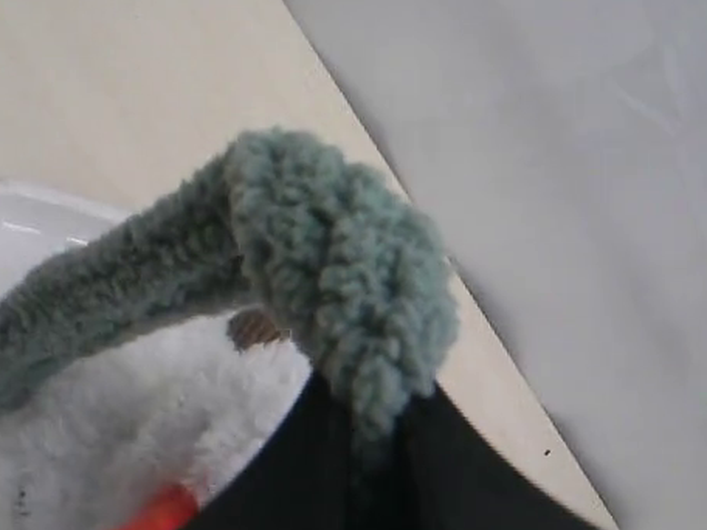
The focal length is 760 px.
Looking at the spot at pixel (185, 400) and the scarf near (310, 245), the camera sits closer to the scarf near (310, 245).
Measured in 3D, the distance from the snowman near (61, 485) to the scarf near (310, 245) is 167 millimetres.
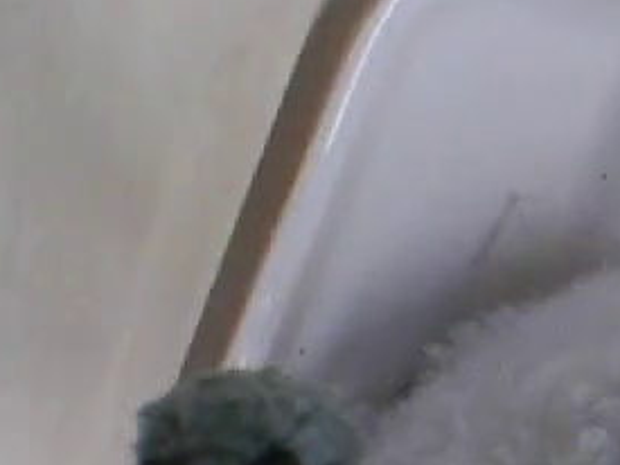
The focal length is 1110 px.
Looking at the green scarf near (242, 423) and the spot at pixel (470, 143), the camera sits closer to the green scarf near (242, 423).
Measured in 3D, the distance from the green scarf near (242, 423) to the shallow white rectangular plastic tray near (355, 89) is 81 millimetres.
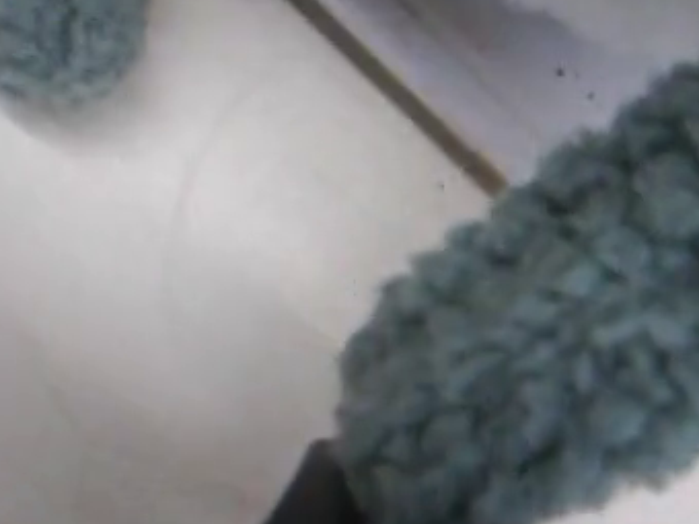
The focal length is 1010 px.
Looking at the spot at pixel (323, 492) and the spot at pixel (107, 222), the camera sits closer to the spot at pixel (323, 492).
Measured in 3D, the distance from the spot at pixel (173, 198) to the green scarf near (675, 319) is 89 millimetres.
